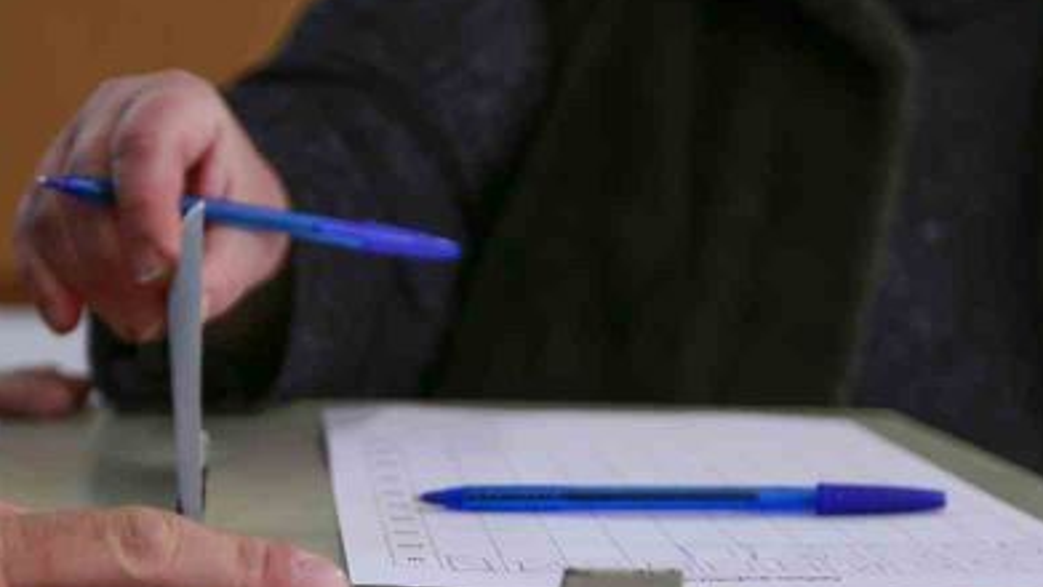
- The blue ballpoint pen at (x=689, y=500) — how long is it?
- ~14.9 cm
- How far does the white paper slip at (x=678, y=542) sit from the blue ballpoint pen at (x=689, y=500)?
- ~5.1 cm
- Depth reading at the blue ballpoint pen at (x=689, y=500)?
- ~81.1 cm
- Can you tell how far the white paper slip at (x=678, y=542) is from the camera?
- ~76.2 cm
